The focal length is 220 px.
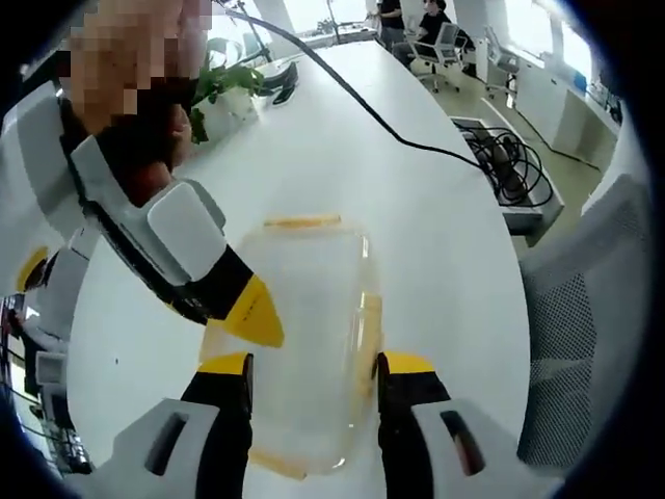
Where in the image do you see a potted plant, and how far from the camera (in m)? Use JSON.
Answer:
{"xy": [223, 87], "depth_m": 0.355}

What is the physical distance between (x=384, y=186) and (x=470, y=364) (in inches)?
8.56

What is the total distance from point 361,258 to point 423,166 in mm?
156

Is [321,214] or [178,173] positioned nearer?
[321,214]

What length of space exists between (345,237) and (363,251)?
2.6 centimetres

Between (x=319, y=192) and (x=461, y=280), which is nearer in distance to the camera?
(x=461, y=280)

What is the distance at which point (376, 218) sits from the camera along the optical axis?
23.8 cm

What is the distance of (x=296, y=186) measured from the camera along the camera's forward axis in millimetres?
300

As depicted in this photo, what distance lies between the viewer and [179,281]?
0.204ft

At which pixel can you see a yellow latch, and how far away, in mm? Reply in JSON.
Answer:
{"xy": [301, 221], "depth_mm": 266}

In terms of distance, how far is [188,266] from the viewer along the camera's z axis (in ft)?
0.201

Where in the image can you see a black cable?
[352, 90]

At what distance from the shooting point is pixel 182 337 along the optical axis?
0.774ft

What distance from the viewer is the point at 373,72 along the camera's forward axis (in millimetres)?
490

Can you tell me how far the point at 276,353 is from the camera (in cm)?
19.3

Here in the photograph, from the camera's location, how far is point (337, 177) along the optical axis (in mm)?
288

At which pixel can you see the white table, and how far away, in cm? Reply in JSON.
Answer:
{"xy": [436, 238], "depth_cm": 20.6}

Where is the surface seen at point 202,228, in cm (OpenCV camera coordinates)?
(-4.1, -0.8, 6.4)

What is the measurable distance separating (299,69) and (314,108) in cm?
55.4

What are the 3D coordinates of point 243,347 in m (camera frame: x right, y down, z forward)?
(-0.089, 0.102, 0.206)

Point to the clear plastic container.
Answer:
(307, 312)

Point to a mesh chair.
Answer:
[582,334]

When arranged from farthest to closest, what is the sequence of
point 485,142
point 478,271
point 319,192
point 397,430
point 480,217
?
point 485,142 > point 319,192 > point 480,217 > point 478,271 > point 397,430
